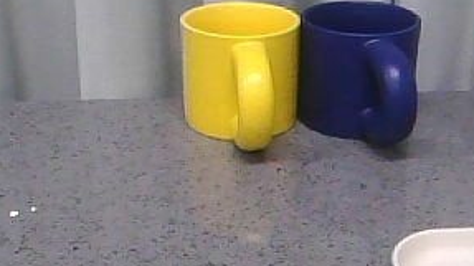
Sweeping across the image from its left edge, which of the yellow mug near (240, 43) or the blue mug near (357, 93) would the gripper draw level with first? the yellow mug
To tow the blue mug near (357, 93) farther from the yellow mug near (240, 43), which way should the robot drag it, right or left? right
